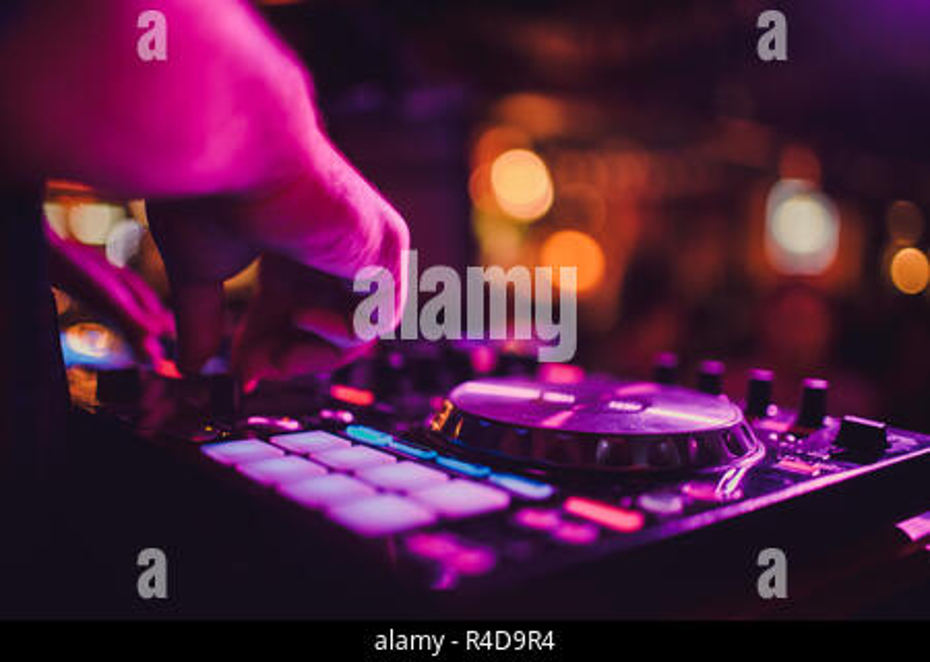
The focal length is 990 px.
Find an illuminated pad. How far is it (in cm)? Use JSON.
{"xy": [381, 516], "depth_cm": 34.7}
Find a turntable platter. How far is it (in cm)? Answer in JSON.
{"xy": [596, 425], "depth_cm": 42.7}
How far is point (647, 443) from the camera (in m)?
0.41
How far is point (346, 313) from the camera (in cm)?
49.9
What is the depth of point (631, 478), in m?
0.40
